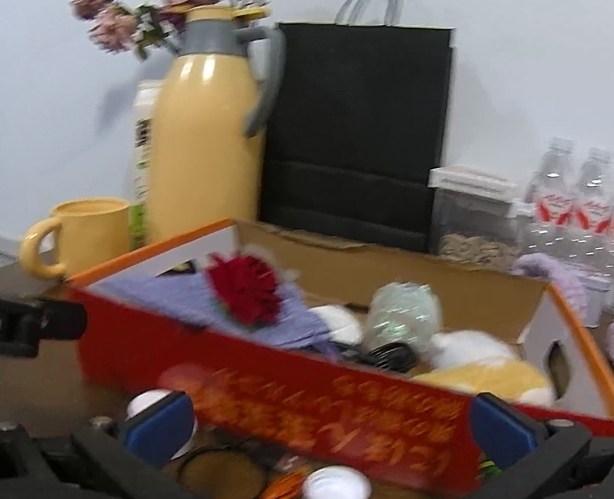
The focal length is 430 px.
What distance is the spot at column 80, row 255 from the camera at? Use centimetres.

42.1 centimetres.

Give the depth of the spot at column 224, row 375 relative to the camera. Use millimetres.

215 millimetres.

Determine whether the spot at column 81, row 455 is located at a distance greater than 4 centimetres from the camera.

Yes.

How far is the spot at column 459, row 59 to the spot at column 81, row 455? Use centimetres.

65.4 centimetres.

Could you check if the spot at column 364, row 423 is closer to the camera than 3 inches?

No.

